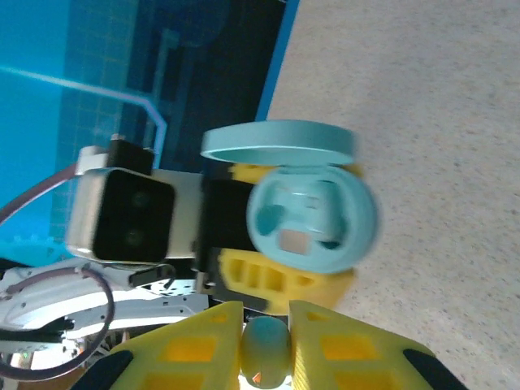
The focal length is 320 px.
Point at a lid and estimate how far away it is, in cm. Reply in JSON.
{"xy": [268, 142], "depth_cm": 9.4}
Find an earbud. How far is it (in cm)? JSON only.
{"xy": [322, 201], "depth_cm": 11.2}
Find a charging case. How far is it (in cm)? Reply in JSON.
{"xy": [311, 227], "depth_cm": 11.6}
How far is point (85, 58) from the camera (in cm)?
60.9
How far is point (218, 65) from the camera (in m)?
0.714
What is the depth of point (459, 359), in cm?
31.2
